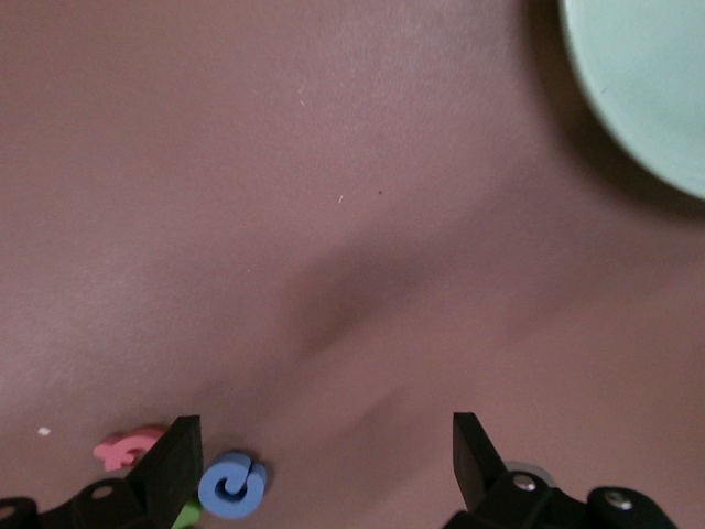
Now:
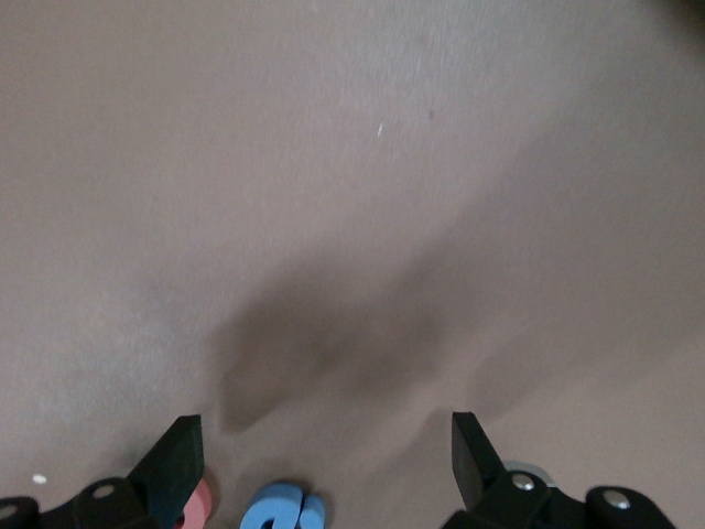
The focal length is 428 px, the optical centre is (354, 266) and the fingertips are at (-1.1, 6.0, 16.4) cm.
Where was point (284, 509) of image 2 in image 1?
[235, 471]
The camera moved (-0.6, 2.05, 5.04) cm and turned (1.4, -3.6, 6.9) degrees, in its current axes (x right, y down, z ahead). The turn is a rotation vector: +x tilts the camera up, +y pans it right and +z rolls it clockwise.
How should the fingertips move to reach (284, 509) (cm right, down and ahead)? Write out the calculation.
In image 1: (235, 471)
Lens distortion: small
Without the rotation = (235, 471) rotated by (-1.4, 3.6, -6.9) degrees = (288, 492)
Shift in y = 492 - 509 = -17 px
Pixels from centre = 492 - 266 = 226 px
Depth = (focal length * move down - pixels from centre * move ahead) / shift = (428 * 2.05 - 226 * 5.04) / (-17) = (877.4 - 1139.04) / (-17) = -261.64 / (-17) = 15.4 cm
Right of the camera = (x - centre x) * depth / focal length = (284 - 354) * 15.4 / 428 = -2.5 cm
Down from the camera = (y - centre y) * depth / focal length = (509 - 266) * 15.4 / 428 = 8.7 cm
Offset = (right, down, depth) - fingertips = (-2.5, 8.7, 15.4) - (-1.1, 6.0, 16.4) = (-1.4, 2.7, -1.0) cm
Between the fingers? no
